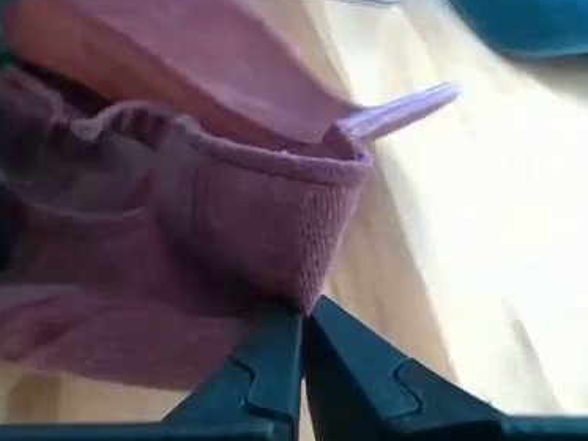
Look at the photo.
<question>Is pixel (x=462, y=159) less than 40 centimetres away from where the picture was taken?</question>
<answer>yes</answer>
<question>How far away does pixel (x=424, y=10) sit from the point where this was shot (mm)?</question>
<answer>Pixel (x=424, y=10) sits about 372 millimetres away.</answer>
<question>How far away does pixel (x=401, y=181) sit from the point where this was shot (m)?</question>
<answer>The depth is 0.259 metres.</answer>
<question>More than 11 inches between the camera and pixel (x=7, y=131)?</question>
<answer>no</answer>
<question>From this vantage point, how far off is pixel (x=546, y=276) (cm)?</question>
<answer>It's roughly 24.9 centimetres from the lens.</answer>
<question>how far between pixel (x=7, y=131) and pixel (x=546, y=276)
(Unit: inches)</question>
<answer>I get 9.4 inches.</answer>
